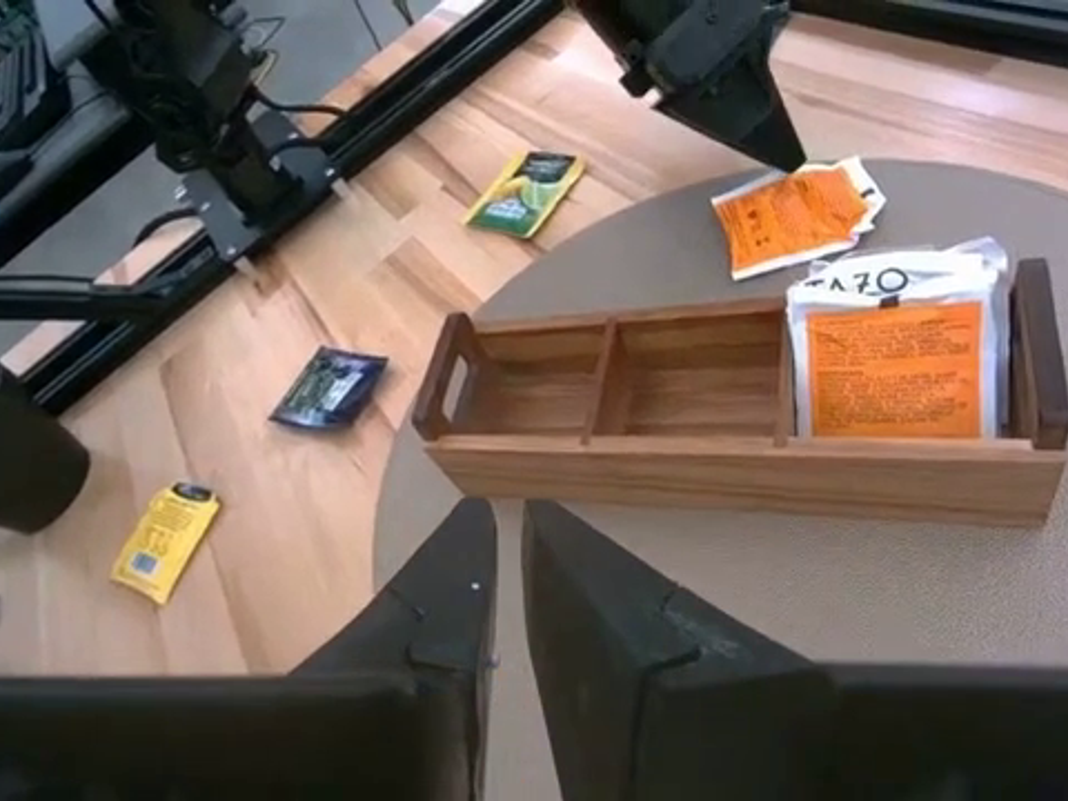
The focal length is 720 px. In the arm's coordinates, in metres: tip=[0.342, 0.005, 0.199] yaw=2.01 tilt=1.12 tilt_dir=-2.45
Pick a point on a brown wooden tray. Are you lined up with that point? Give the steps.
Brown wooden tray: pixel (730, 412)
Spot straight below the gripper: (752, 798)
Error right in the picture ≈ 0.033 m (as if seen from straight overhead; perspective puts the point's pixel left of the landing spot)
Error up in the picture ≈ 0.147 m
Picture right, in the arm's axes = (cos(yaw), sin(yaw)) = (cos(2.01), sin(2.01)) = (-0.425, 0.905)
Picture up, in the arm's axes = (-sin(yaw), cos(yaw)) = (-0.905, -0.425)
Move = error right × picture right + error up × picture up = 0.033 × (-0.425, 0.905) + 0.147 × (-0.905, -0.425) = (-0.147, -0.033) m
Target = tip + move = (0.342, 0.005) + (-0.147, -0.033) = (0.195, -0.028) m
Length of the move = √((-0.147)² + (-0.033)²) = 0.151 m
Lined up (within 0.02 m)? 0.151 ≥ 0.02, so no
